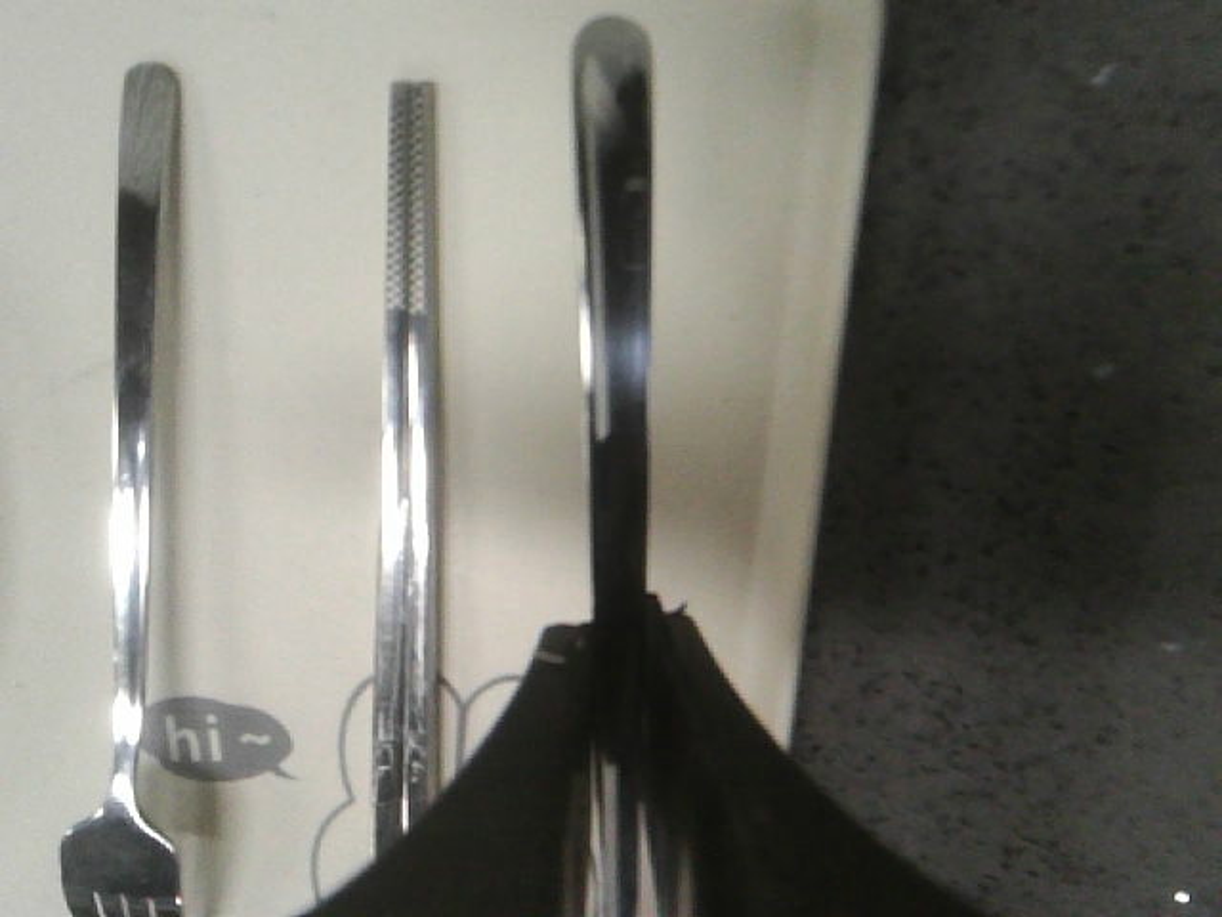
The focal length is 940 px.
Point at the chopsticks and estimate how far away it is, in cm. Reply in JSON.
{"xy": [411, 480], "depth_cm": 18.1}
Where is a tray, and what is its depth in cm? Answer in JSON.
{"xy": [831, 344], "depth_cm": 17.5}
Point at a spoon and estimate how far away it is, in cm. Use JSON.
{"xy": [615, 287], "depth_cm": 11.3}
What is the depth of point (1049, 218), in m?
0.170
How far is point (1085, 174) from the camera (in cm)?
16.8
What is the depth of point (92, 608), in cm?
18.8
